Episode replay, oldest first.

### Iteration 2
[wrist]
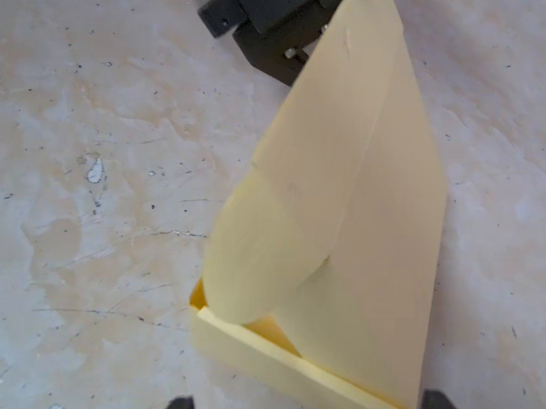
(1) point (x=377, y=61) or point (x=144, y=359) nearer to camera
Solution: point (x=377, y=61)

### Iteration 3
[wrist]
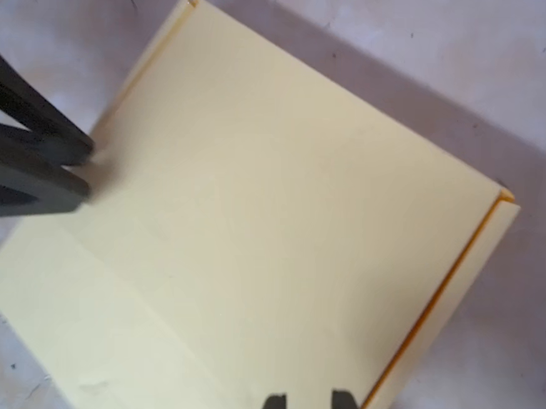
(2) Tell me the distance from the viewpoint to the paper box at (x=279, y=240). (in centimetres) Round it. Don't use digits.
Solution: fourteen centimetres
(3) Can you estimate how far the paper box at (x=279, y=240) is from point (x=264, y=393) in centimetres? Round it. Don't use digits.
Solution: four centimetres
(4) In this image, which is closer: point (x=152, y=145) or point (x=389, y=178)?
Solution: point (x=389, y=178)
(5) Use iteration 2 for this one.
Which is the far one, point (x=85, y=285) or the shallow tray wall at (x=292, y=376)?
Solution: point (x=85, y=285)
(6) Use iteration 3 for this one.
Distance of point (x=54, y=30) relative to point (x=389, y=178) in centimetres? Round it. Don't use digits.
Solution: twenty-three centimetres
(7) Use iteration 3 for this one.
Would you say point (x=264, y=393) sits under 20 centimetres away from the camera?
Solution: yes
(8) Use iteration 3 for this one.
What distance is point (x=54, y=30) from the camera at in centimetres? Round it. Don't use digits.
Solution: twenty-six centimetres
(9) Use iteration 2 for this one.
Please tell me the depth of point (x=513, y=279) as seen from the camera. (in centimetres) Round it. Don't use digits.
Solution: twenty-nine centimetres
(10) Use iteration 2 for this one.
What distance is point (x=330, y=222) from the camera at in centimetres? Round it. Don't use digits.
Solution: thirteen centimetres
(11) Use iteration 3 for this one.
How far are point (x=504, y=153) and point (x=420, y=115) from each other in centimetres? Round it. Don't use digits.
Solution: four centimetres
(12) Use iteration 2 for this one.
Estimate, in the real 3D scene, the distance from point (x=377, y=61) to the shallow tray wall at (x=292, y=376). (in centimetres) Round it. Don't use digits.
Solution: fourteen centimetres
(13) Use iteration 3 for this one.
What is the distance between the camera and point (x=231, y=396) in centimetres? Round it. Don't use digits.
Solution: fourteen centimetres
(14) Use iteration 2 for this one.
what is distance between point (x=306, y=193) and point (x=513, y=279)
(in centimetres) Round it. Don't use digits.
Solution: twenty-four centimetres
